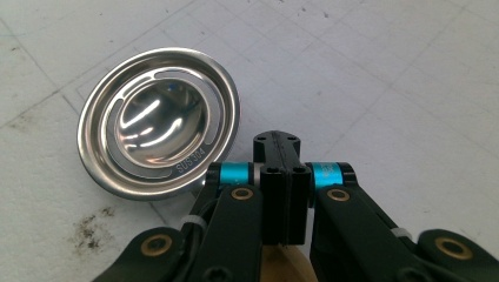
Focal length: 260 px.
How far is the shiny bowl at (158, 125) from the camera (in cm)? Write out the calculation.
True size ≈ 7.5 cm
Edge pixels: (104, 188), (212, 59)
Size in pixels = √((212 - 104)² + (188 - 59)²) = 168 px
Distance from the camera = focal length × true size / size in pixels = 260 × 7.5 / 168 = 11.6 cm
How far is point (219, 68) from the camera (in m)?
0.123
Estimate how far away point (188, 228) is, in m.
0.062
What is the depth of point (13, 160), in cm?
12.1
